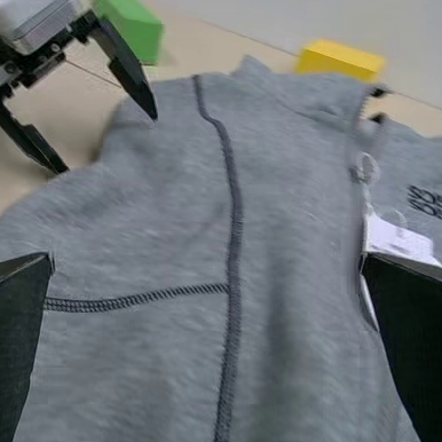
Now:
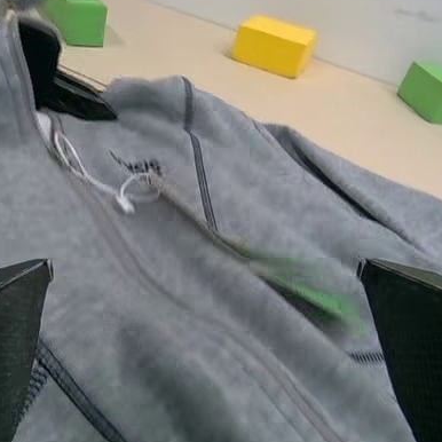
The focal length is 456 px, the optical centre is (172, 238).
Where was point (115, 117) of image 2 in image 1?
moved
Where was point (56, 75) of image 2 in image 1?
moved
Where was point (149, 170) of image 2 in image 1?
moved
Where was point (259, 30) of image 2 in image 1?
[324, 54]
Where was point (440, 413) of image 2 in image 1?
on the gripper
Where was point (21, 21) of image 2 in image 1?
moved
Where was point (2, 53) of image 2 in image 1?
moved
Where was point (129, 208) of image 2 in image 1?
moved
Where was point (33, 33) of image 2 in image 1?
moved
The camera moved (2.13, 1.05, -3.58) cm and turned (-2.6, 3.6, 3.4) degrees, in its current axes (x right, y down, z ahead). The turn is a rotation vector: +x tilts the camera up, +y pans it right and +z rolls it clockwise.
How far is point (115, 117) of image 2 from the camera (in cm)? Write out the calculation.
In image 1: it moved, so can't triangulate
Depth: about 33.5 cm
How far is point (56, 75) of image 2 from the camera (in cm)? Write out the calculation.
In image 1: it moved, so can't triangulate
Depth: about 32.9 cm
